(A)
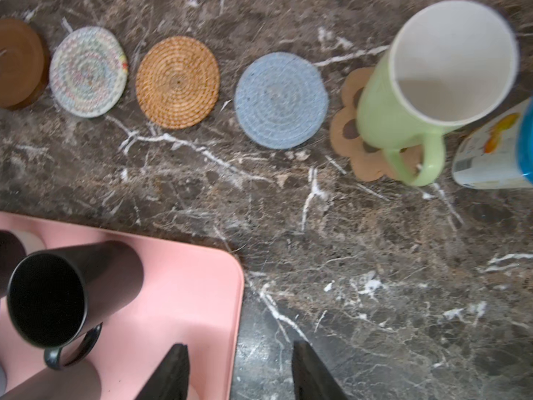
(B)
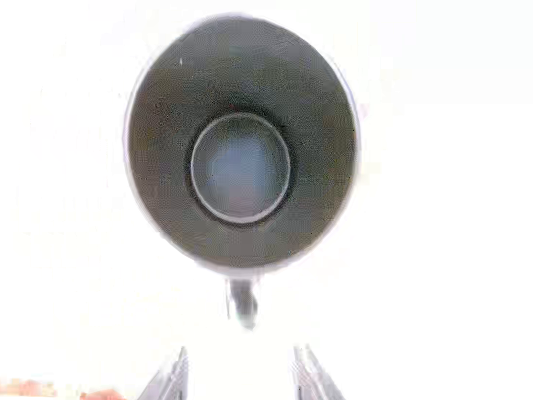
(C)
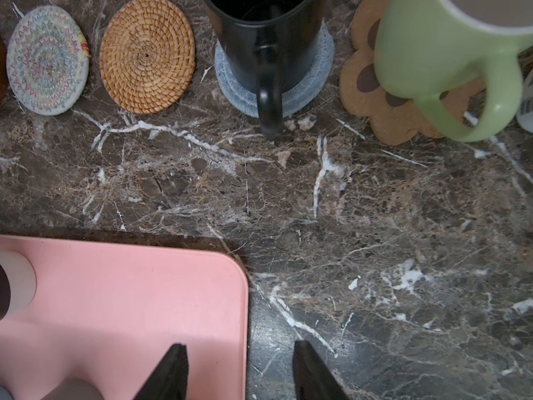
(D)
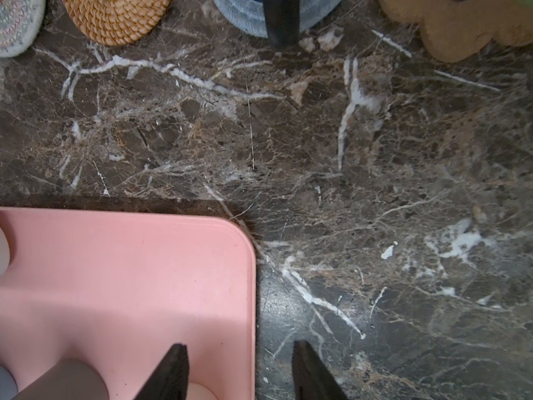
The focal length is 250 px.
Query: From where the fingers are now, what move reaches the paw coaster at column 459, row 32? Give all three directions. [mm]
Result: 134 right, then 114 up, then 117 forward
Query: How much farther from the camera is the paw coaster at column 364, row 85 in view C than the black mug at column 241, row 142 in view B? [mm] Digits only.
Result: 37
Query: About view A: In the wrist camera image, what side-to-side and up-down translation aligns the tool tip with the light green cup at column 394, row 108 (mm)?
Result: 118 right, then 72 up
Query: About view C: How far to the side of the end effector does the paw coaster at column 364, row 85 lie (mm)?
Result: 110 right
